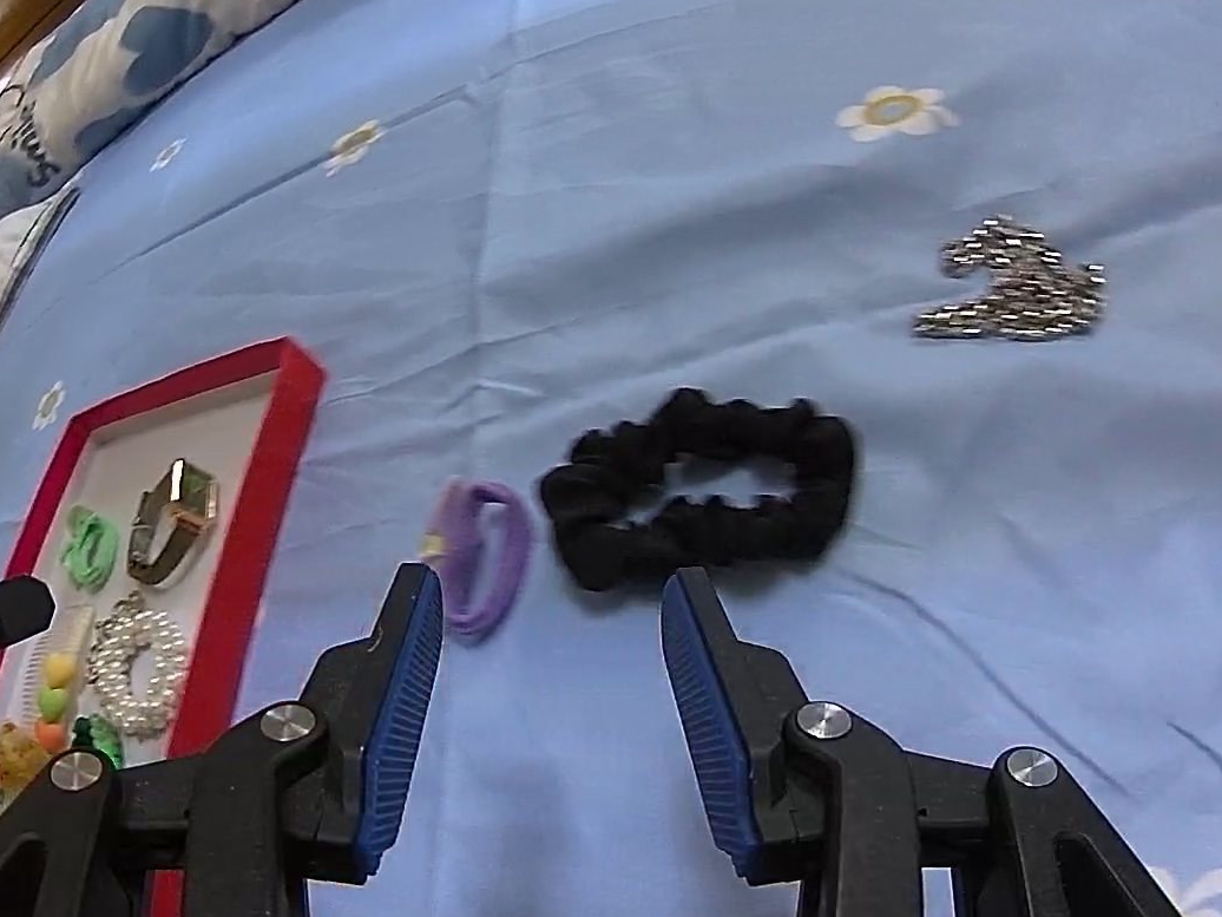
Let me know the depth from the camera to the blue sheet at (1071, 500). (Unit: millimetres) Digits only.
154
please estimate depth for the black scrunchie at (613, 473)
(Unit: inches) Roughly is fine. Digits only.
8
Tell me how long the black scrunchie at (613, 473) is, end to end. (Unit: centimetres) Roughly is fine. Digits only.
9
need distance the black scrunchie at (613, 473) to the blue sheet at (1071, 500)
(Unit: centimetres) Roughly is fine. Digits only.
13
